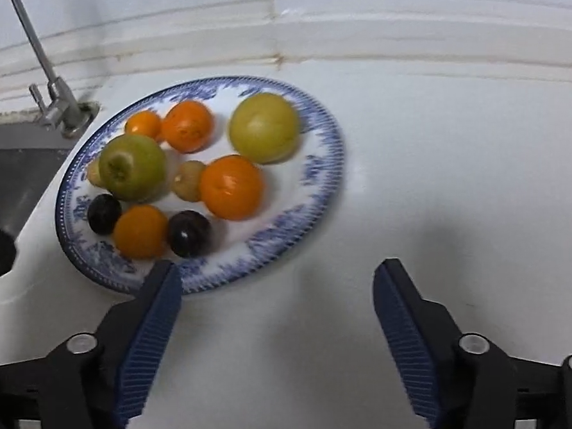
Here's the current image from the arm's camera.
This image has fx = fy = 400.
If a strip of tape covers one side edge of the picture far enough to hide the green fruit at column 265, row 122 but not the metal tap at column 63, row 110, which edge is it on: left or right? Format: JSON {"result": "right"}
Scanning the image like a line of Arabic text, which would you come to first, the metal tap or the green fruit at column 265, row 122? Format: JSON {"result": "the green fruit"}
